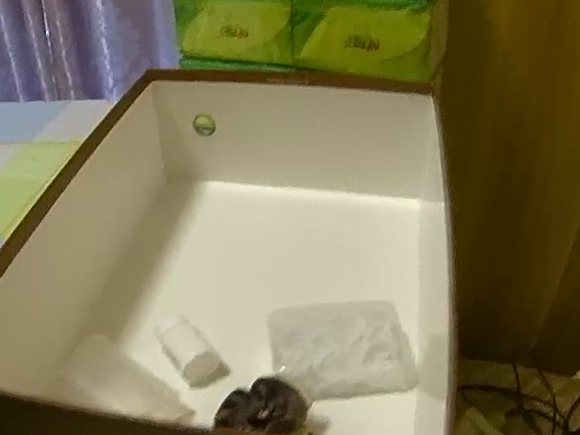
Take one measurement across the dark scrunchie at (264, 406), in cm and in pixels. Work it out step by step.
True span ≈ 4.9 cm
Opposite edges: (223, 400), (307, 409)
Apparent span = √((307 - 223)² + (409 - 400)²) = 84 px
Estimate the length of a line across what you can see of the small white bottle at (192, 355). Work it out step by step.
True span ≈ 4.9 cm
Opposite edges: (169, 324), (213, 383)
Apparent span = √((213 - 169)² + (383 - 324)²) = 74 px
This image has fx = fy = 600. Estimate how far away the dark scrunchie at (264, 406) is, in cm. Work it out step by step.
Depth = focal length · true span / apparent span = 600 · 4.9 / 84 = 35.0 cm
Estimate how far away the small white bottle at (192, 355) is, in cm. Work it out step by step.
Depth = focal length · true span / apparent span = 600 · 4.9 / 74 = 39.7 cm
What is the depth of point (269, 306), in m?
0.440
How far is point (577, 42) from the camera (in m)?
0.535
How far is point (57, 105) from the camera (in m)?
0.739
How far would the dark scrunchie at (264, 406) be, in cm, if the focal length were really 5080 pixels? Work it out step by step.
Depth = focal length · true span / apparent span = 5080 · 4.9 / 84 = 296.3 cm
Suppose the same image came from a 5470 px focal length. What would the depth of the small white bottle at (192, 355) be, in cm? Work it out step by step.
Depth = focal length · true span / apparent span = 5470 · 4.9 / 74 = 362.2 cm
